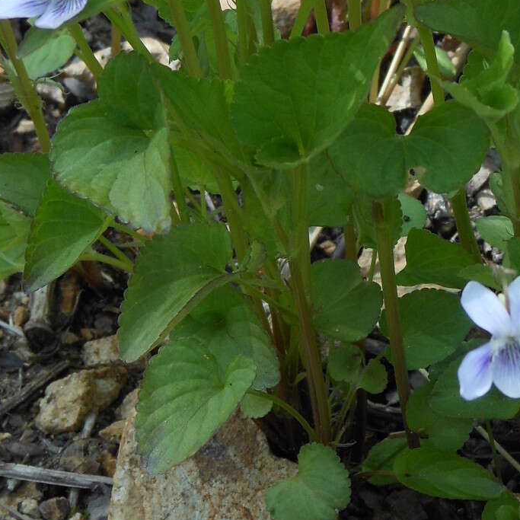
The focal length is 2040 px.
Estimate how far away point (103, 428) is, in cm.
38.3
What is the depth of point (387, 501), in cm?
35.7
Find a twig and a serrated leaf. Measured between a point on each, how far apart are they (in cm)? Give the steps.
Twig: at (33, 473), depth ≈ 37.4 cm
Serrated leaf: at (119, 148), depth ≈ 29.0 cm
Offset across the image ≈ 6.7 cm
Depth offset = 37.4 - 29.0 = 8.4 cm
Distance = √(offset across the image² + depth offset²) = √(6.7² + 8.4²) = 10.7 cm
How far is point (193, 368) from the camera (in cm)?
30.9
